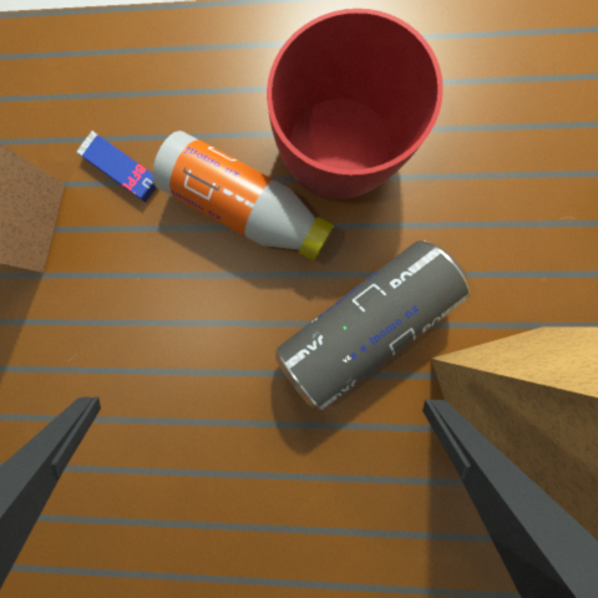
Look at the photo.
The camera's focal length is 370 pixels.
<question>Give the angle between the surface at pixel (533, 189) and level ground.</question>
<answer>0°.</answer>
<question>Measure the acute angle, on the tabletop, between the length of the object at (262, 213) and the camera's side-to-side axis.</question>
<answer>29°.</answer>
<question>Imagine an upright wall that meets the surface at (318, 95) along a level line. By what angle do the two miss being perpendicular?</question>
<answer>75°.</answer>
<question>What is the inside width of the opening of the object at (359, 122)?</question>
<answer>0.101 m.</answer>
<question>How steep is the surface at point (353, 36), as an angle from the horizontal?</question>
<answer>87°.</answer>
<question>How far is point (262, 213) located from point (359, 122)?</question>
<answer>0.122 m.</answer>
